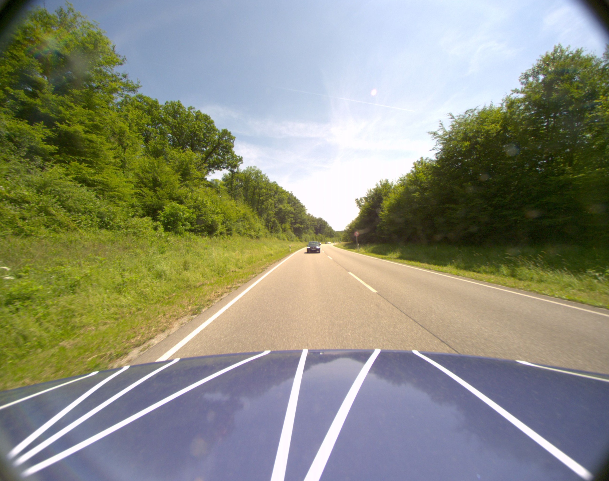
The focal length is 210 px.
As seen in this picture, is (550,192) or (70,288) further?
(550,192)

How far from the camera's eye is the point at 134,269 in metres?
8.06

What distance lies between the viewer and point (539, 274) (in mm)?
8537

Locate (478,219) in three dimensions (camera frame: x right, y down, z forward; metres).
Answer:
(12.55, -1.69, 15.50)

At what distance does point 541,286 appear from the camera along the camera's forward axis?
7626mm

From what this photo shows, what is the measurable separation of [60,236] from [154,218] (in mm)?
9768

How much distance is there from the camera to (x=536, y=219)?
11818mm

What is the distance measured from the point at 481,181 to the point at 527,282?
13183 mm

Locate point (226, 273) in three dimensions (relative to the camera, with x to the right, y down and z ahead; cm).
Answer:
(-408, 157, 1103)

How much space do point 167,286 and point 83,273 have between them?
2249 millimetres

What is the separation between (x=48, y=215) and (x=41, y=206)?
35 cm

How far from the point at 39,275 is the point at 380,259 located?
1828cm

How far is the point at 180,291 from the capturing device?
7.20 meters

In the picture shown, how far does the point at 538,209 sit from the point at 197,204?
22.9 m

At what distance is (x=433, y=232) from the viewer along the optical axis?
74.7 feet

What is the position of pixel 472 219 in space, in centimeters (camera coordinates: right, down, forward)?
(1265, -181, 1621)

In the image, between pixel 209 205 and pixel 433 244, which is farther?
pixel 433 244

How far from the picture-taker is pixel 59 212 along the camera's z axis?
860cm

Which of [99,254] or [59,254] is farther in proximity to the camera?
[99,254]

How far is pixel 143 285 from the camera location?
272 inches

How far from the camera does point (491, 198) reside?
47.1 ft

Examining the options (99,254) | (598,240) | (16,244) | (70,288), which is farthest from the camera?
(598,240)

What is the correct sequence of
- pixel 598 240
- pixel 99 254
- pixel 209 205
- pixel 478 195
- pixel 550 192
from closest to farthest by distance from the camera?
pixel 99 254 → pixel 598 240 → pixel 550 192 → pixel 478 195 → pixel 209 205
